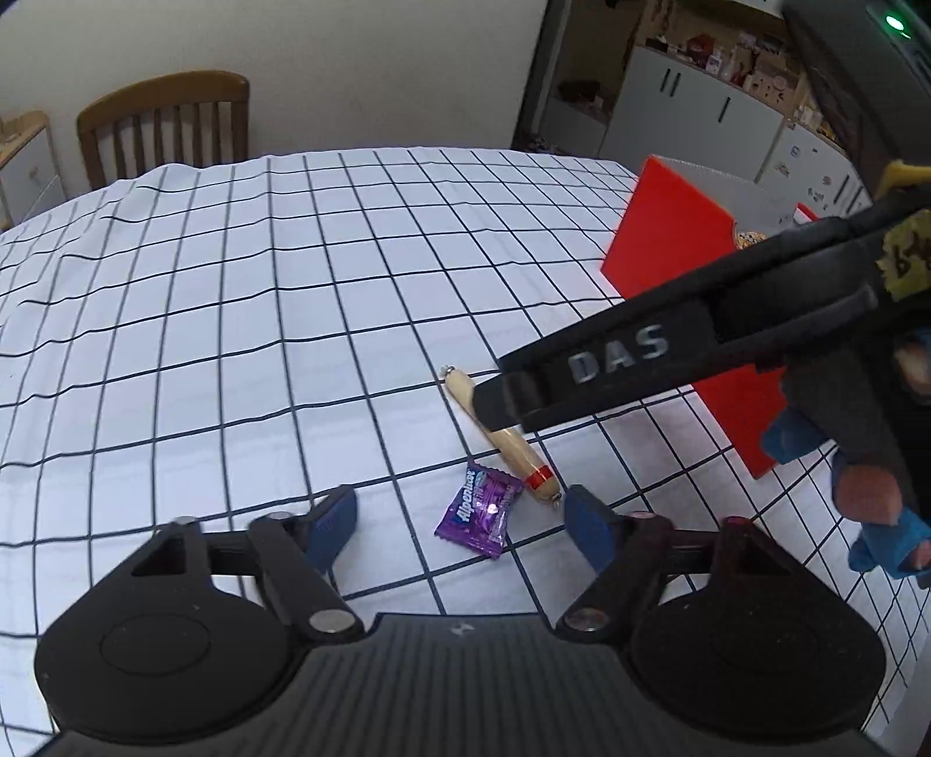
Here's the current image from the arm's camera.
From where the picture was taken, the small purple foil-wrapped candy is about 7.0 inches away.
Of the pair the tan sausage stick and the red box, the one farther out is the red box.
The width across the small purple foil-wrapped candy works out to 1.0 inches.
